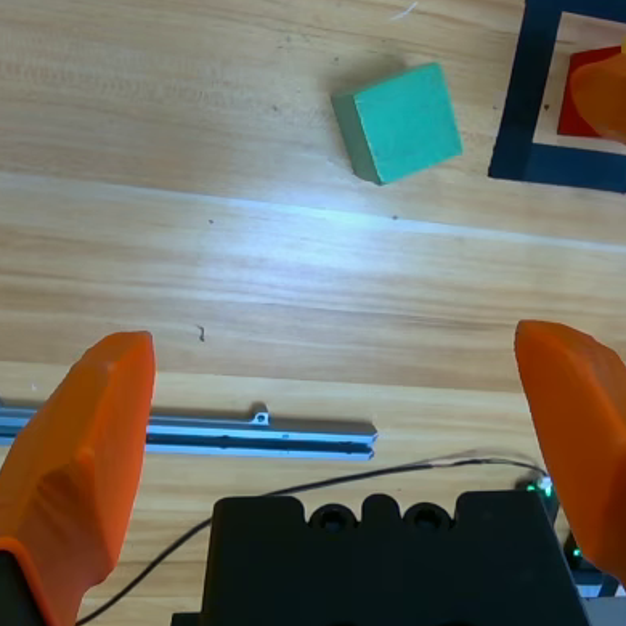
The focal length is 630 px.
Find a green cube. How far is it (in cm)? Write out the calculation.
Position in the image: (398, 126)
Edge pixels: (345, 144), (451, 109)
Apparent size = √((451 − 345)² + (144 − 109)²) = 112 px
Physical size ≈ 5.1 cm
Distance = focal length × physical size ÷ apparent size = 630 × 5.1 ÷ 112 = 28.7 cm
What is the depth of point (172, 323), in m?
0.317
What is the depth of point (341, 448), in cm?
34.1
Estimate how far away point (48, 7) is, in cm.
26.5
